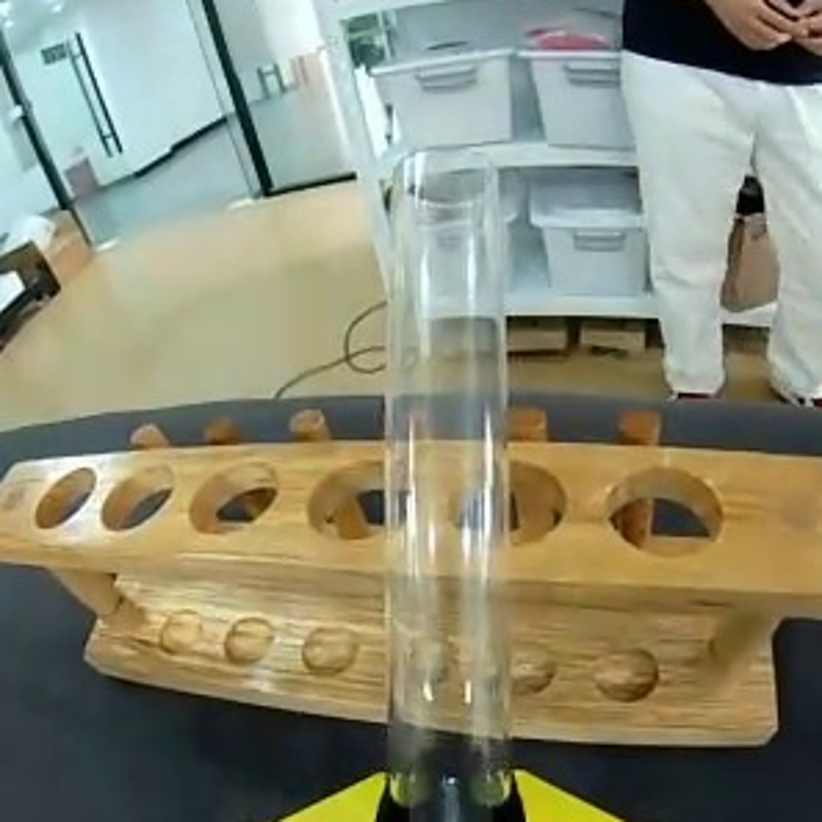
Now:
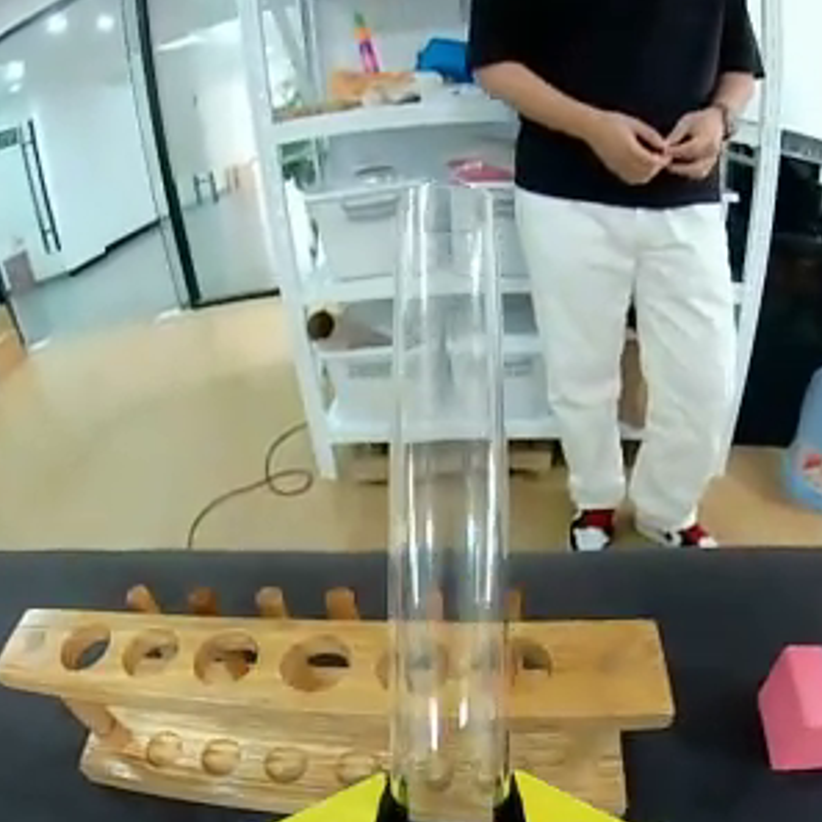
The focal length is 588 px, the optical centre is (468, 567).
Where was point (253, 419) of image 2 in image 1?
[330, 300]
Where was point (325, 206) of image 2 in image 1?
[397, 78]
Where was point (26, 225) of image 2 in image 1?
[84, 133]
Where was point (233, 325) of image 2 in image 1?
[308, 209]
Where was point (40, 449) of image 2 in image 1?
[110, 344]
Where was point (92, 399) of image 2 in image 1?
[163, 291]
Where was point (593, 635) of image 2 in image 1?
[773, 472]
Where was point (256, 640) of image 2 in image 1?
[279, 472]
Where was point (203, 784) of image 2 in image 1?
[227, 676]
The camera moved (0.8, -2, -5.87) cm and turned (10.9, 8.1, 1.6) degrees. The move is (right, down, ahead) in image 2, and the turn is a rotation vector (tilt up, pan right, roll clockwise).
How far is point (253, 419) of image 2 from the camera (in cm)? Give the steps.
Same point in image 1: (330, 300)
Lens distortion: too large to triangulate
Estimated depth: about 195.6 cm
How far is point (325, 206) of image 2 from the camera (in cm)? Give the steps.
Same point in image 1: (397, 78)
Lens distortion: too large to triangulate
Estimated depth: about 109.0 cm
